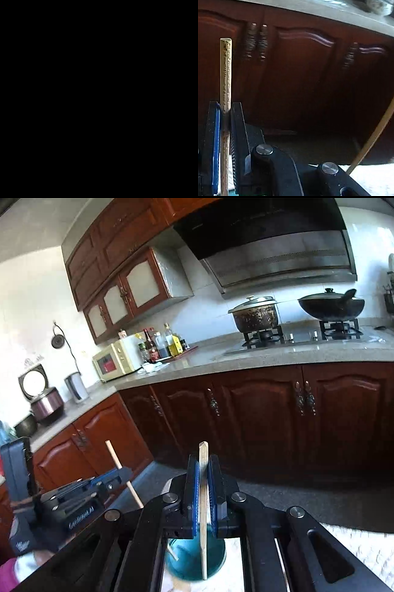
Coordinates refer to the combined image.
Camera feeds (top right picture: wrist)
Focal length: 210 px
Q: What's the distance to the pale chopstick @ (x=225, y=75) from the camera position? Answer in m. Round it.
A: 0.11 m
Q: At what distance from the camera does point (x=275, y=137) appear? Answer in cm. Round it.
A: 116 cm
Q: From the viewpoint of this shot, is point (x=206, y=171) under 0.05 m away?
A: no
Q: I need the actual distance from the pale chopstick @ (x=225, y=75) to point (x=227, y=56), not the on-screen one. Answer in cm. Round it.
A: 1 cm
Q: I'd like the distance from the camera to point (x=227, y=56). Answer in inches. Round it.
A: 4 in
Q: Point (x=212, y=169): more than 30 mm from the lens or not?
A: yes
